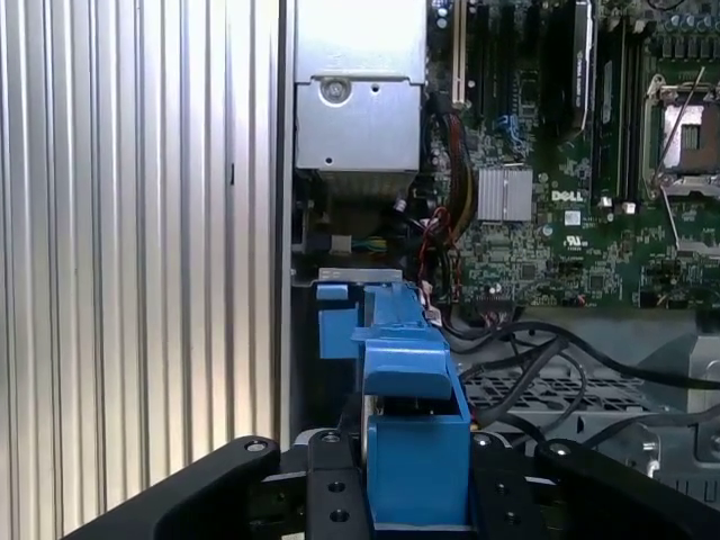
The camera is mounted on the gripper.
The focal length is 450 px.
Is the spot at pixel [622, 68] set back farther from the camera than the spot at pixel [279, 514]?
Yes
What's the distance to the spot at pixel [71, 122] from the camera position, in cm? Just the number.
38.8
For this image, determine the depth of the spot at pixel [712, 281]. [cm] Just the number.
36.7
